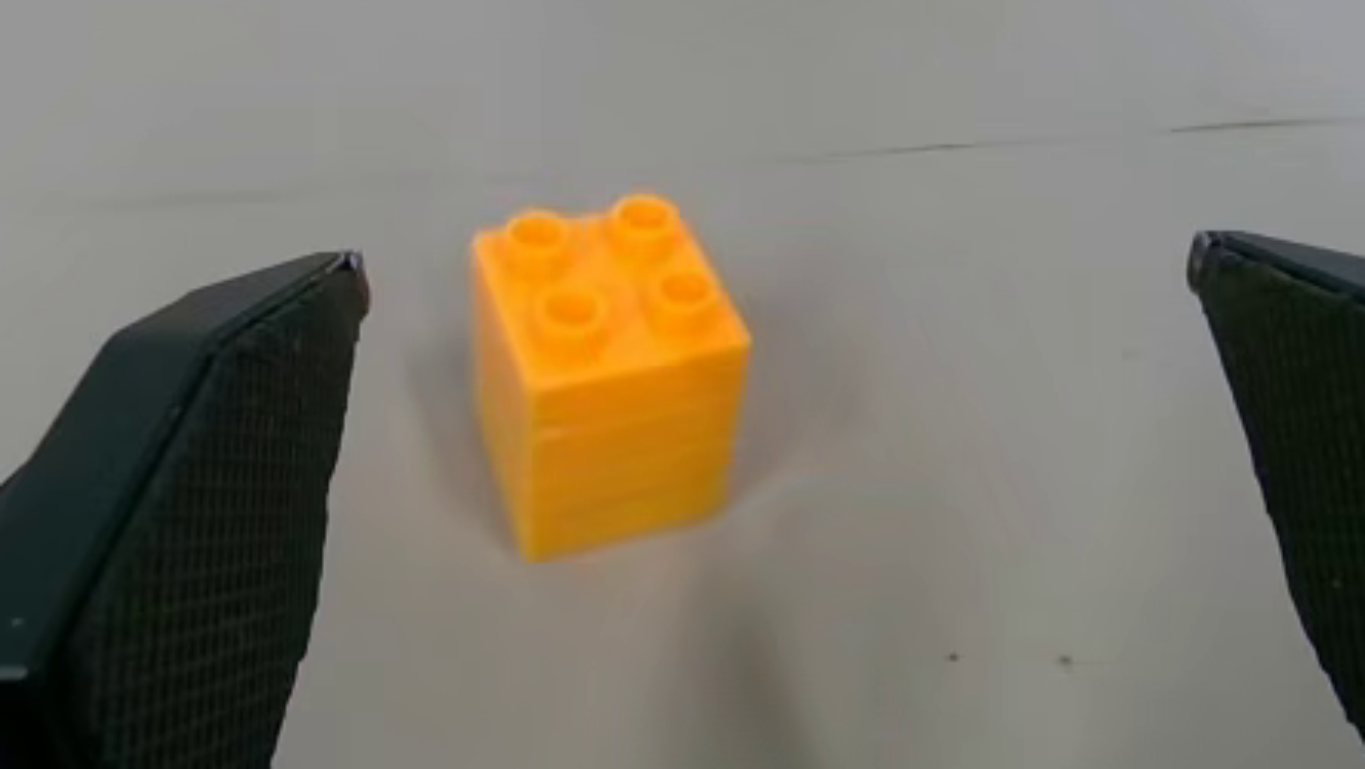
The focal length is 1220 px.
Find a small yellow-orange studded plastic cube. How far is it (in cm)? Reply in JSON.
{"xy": [607, 370], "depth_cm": 15.4}
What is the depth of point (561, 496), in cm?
16.6
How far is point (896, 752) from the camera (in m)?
0.159
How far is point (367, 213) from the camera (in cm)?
22.7
